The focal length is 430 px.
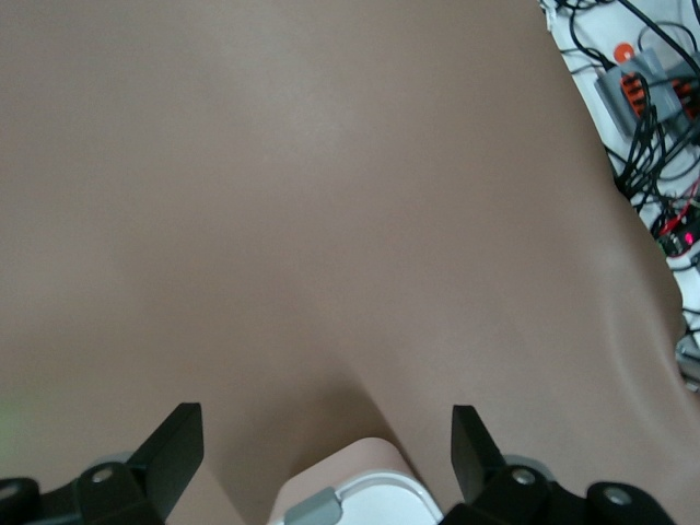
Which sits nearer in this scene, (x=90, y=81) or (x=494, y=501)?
(x=494, y=501)

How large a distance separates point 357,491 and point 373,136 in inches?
17.34

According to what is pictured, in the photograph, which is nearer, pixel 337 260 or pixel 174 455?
pixel 174 455

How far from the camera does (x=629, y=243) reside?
0.605 m

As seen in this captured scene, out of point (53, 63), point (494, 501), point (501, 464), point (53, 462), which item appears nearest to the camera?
point (494, 501)

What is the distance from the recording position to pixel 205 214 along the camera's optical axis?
580mm

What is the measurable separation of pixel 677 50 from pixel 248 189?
2.001 ft

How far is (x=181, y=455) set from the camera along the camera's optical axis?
13.3 centimetres

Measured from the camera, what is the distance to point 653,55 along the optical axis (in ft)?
1.829

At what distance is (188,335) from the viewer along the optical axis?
59.5 cm

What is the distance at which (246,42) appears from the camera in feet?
1.839

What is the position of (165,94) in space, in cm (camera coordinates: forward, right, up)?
(56.3, -25.1, 23.1)

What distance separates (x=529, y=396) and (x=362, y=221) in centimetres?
35.6

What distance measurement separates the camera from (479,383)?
61.6cm

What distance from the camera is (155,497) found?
0.119 meters

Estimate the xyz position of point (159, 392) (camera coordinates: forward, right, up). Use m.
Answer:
(0.601, -0.277, -0.178)

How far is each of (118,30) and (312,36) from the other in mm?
254
